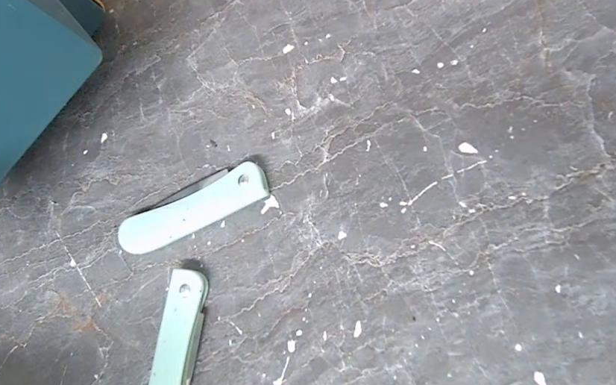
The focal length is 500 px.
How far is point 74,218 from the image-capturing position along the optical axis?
1.088 feet

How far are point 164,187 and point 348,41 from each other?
0.138 metres

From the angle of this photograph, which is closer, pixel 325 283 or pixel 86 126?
pixel 325 283

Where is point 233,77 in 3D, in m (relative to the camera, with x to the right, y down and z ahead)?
(-0.045, -0.067, 0.310)

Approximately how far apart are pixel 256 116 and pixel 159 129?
0.224ft

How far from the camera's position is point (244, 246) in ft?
0.932

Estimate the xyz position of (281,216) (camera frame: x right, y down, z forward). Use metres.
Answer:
(-0.014, 0.012, 0.279)

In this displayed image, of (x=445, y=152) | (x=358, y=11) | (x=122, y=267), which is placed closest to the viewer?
(x=445, y=152)

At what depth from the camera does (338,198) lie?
0.270 meters

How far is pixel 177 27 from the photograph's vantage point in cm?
33.5

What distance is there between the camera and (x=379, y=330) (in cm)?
24.8

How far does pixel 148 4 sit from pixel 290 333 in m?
0.231

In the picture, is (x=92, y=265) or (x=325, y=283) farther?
(x=92, y=265)

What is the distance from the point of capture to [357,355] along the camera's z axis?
0.249 metres

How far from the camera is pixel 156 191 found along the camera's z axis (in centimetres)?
31.3

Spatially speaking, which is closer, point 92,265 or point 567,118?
point 567,118

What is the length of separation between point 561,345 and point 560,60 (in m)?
0.127

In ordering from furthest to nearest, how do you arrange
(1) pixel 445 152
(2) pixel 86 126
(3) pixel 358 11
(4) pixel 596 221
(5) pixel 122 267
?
(2) pixel 86 126
(5) pixel 122 267
(3) pixel 358 11
(1) pixel 445 152
(4) pixel 596 221

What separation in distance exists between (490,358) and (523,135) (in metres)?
0.100

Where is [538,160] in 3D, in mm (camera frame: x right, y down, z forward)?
(112, -15, 237)

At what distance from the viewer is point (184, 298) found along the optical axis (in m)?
0.281

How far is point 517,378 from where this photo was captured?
222 mm

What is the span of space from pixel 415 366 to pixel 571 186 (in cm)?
10.8
